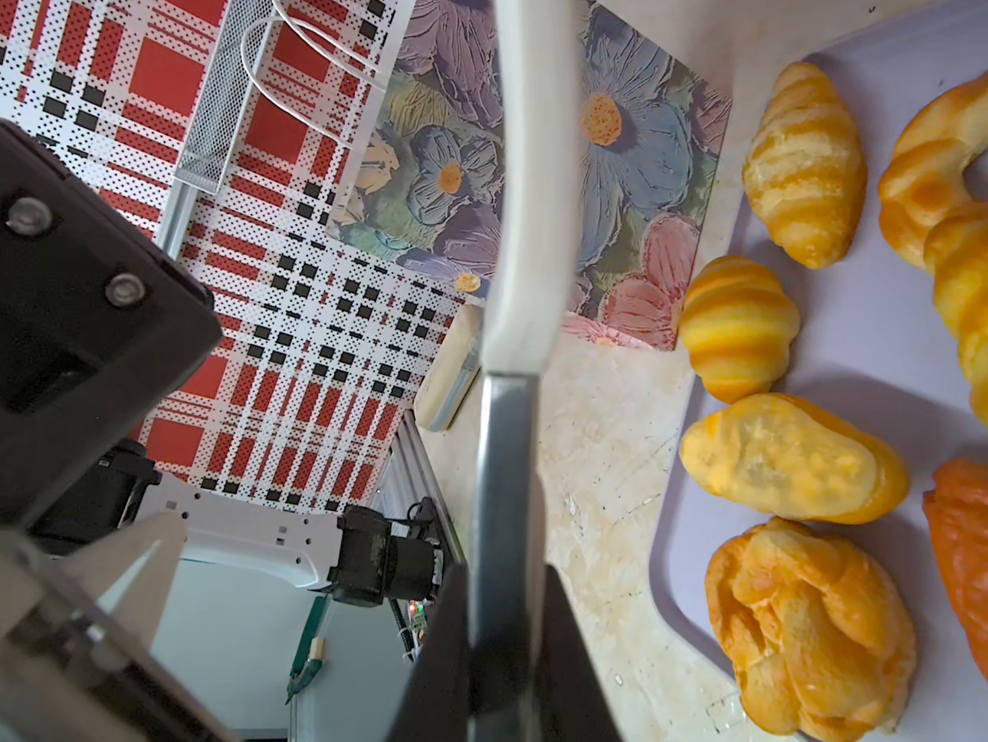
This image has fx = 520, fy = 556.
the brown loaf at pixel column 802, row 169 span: 4 inches
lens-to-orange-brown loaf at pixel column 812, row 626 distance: 9 inches
